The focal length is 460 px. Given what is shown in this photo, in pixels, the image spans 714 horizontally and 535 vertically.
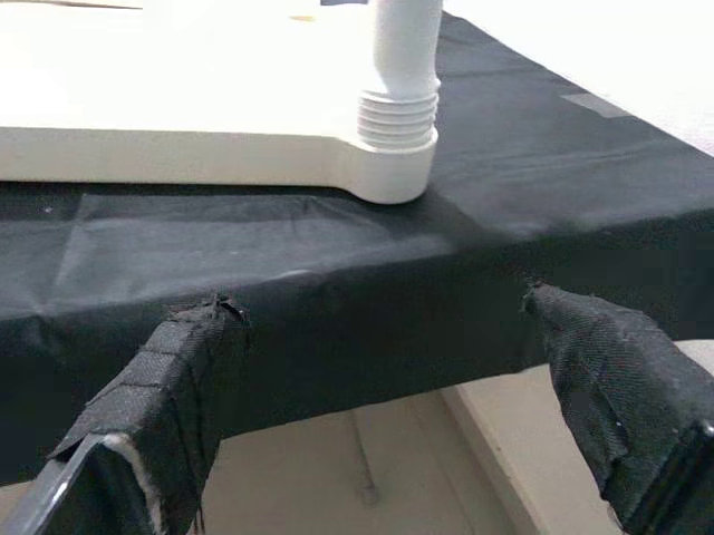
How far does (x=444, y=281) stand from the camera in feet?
0.754

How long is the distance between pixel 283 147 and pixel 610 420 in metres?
0.235

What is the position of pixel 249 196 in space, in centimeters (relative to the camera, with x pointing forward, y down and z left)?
(26.9, -4.3, 6.5)

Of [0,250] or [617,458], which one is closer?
[617,458]

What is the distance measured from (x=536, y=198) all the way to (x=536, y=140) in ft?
0.312

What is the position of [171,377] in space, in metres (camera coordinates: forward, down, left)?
(0.069, 0.017, 0.028)

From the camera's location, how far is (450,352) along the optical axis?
25.0 centimetres

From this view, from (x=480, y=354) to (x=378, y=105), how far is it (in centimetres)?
15.0

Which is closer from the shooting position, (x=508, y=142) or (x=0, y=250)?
(x=0, y=250)

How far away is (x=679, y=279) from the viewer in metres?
0.271

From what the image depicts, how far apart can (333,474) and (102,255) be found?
683 mm

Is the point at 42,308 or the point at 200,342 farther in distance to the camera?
the point at 42,308

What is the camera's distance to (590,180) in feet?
0.958

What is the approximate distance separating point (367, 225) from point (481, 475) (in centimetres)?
72.0

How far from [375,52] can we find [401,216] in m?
0.088

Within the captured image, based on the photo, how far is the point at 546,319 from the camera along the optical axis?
9.8 centimetres

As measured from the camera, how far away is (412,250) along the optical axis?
23.0 centimetres

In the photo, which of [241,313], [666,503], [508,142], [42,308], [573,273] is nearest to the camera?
[666,503]

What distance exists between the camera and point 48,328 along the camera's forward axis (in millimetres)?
197

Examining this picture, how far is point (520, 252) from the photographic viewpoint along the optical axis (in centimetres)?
23.5

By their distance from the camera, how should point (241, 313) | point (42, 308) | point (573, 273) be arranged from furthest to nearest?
1. point (573, 273)
2. point (42, 308)
3. point (241, 313)

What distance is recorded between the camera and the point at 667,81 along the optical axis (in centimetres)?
40.4

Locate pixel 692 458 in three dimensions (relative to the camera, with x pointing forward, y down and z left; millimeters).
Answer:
(62, 26, -46)
